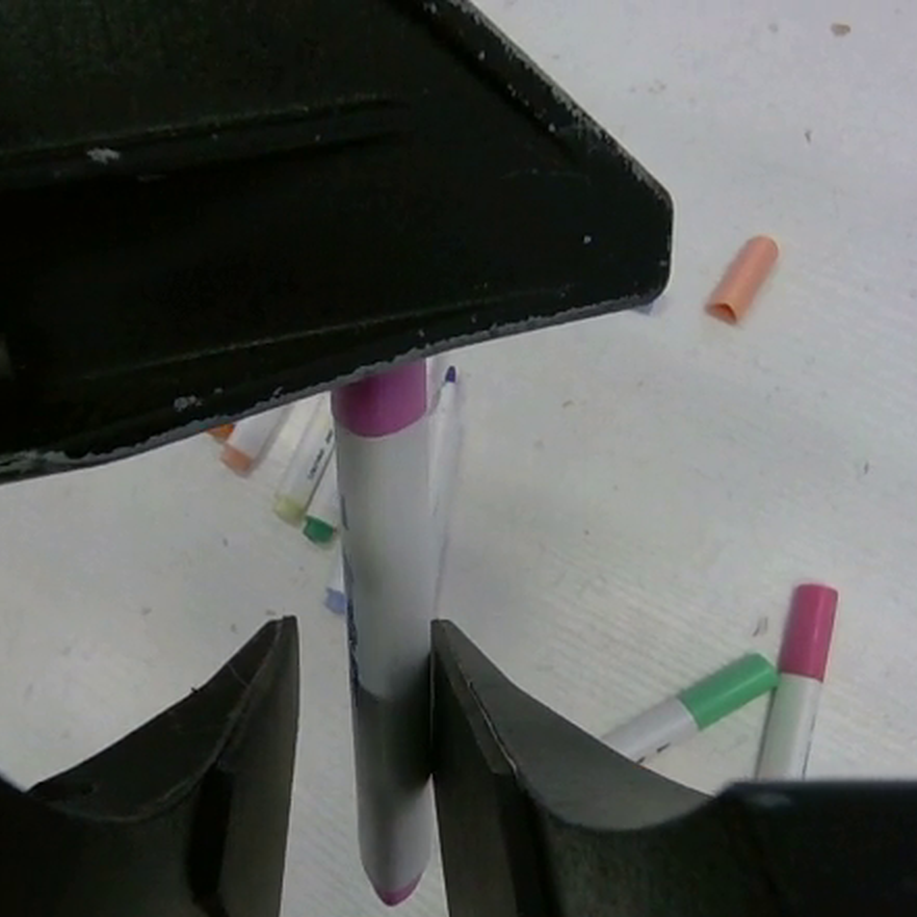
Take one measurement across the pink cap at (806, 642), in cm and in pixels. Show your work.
Real span ≈ 3.0 cm
Opposite edges: (799, 674), (819, 585)
Span in the image = √((819 - 799)² + (674 - 585)²) = 91 px
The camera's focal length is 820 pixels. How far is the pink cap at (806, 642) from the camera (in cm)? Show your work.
Depth = focal length · real span / span in the image = 820 · 3.0 / 91 = 27.0 cm
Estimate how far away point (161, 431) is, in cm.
7.2
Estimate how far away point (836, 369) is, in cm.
28.5
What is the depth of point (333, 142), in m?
0.074
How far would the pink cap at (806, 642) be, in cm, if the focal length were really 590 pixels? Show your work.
Depth = focal length · real span / span in the image = 590 · 3.0 / 91 = 19.5 cm
